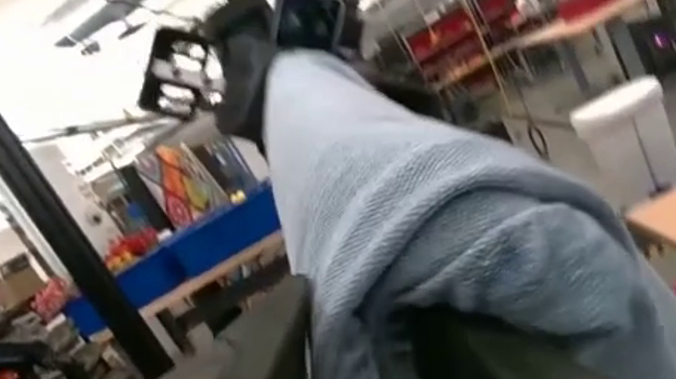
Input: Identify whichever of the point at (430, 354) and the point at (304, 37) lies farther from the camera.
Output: The point at (304, 37) lies farther out.
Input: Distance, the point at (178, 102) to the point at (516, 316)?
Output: They're about 278 mm apart.
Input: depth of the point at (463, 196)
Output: The camera is 83 mm from the point at (463, 196).
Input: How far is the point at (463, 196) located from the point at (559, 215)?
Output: About 15 mm apart.
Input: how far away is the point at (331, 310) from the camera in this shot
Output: Close to 84 mm.
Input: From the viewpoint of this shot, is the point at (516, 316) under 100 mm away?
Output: yep
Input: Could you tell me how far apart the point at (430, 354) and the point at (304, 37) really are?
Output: About 269 mm apart.
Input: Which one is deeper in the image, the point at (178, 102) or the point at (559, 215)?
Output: Farther: the point at (178, 102)
